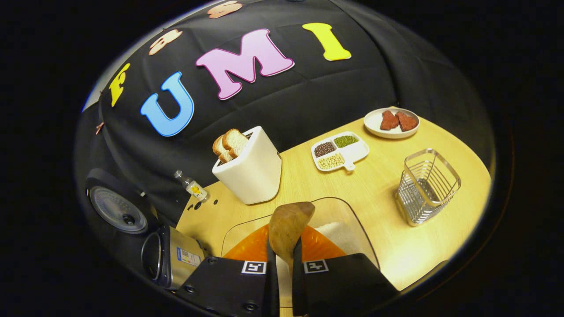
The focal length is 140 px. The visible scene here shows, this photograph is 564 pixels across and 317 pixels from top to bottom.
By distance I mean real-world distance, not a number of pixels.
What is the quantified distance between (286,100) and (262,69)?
18.7 cm

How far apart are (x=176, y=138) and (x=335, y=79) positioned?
2.679ft

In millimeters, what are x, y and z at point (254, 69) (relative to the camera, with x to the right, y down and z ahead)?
(-118, -424, 445)

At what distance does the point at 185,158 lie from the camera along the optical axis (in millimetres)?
603

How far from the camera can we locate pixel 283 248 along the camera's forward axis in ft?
0.27

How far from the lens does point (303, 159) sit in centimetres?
46.4

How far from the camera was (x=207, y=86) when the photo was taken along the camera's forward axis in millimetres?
448

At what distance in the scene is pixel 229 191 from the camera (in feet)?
1.70

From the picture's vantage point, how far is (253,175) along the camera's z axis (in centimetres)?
32.4

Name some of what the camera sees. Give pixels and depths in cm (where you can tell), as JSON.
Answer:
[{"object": "wooden spoon", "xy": [288, 229], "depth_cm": 9.1}, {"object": "clear rice container", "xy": [352, 220]}, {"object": "white rice", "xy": [337, 231]}]

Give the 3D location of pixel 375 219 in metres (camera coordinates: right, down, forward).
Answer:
(0.170, 0.119, 0.197)

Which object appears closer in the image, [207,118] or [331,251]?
[331,251]

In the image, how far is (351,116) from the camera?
611 mm

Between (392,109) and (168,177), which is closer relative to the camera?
(392,109)

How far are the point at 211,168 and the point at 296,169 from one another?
0.47 m

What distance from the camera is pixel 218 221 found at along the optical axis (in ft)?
1.30

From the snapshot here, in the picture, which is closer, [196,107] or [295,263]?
[295,263]

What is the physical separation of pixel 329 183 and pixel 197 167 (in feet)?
2.11
